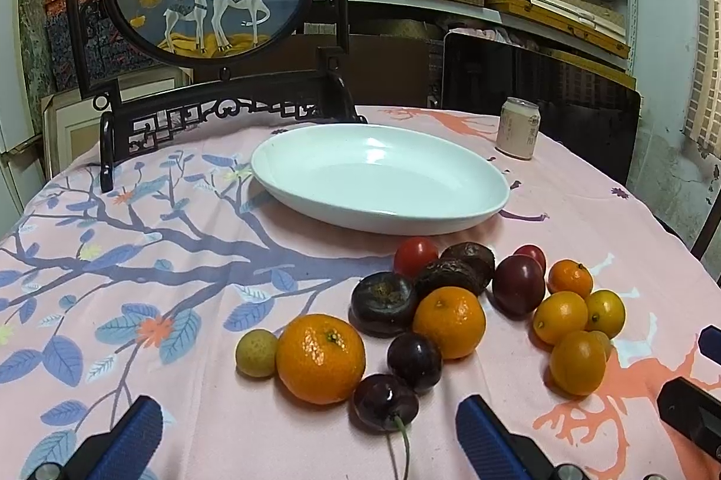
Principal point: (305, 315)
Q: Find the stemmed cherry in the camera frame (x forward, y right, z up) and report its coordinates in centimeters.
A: (15.3, 3.5, -5.1)
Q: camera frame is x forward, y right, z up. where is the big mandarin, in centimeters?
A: (16.2, 0.6, -2.9)
